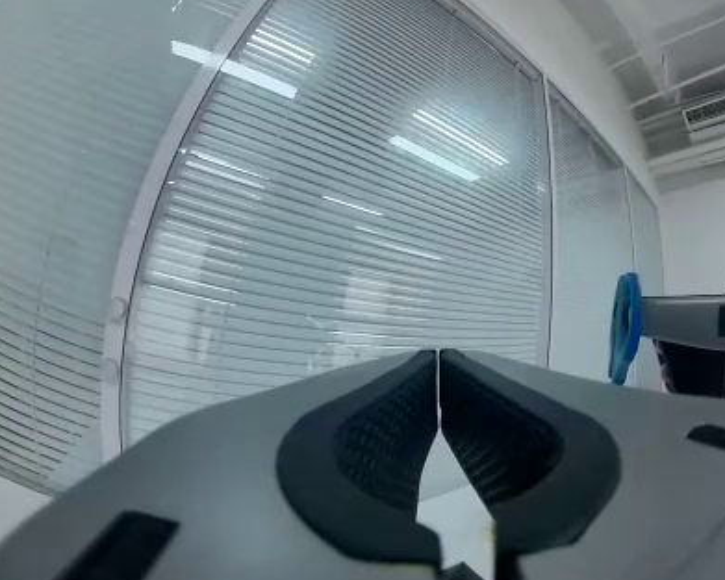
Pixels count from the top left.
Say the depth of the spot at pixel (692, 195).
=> 57.0 inches
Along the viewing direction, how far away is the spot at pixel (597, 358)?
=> 40.0 inches
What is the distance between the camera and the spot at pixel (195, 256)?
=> 19.1 inches
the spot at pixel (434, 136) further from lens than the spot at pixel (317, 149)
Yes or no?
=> yes
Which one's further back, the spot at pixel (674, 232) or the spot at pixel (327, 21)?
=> the spot at pixel (674, 232)
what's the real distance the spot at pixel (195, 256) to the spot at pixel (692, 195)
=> 146.3 inches
